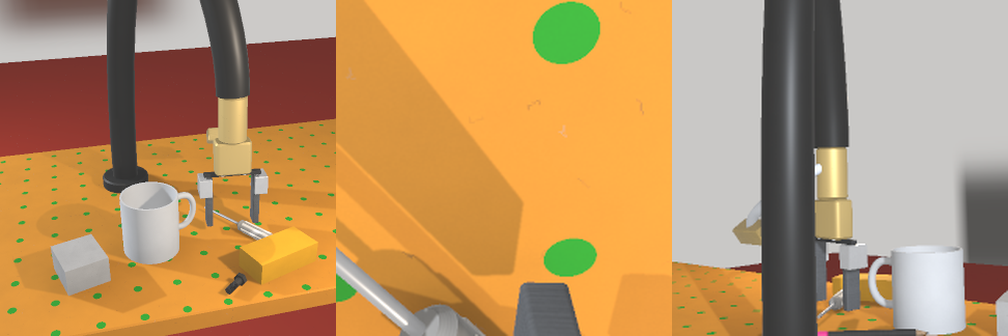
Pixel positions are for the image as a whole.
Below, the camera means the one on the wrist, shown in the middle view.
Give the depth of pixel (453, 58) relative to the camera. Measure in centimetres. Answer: 11.6
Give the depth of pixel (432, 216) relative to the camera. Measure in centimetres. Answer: 13.7
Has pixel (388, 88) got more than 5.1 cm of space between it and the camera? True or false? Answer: true
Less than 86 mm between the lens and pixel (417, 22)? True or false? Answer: false
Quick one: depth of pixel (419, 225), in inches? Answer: 5.4
